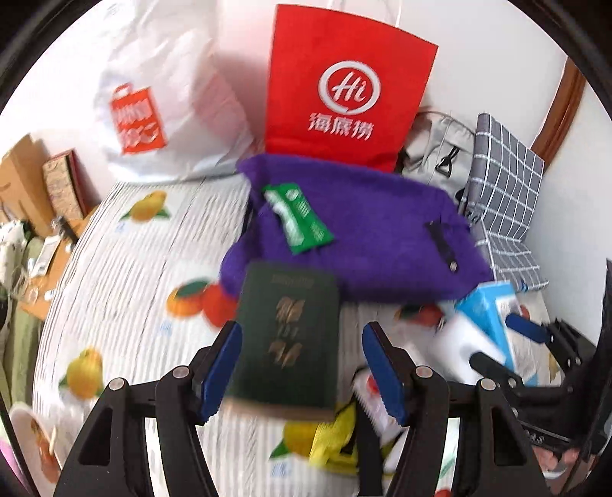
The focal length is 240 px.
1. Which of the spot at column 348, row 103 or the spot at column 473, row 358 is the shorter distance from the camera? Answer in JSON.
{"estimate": "spot at column 473, row 358"}
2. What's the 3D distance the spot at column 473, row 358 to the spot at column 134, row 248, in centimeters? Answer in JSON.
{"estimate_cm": 38.4}
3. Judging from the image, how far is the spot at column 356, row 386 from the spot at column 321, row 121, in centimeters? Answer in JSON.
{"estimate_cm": 33.7}
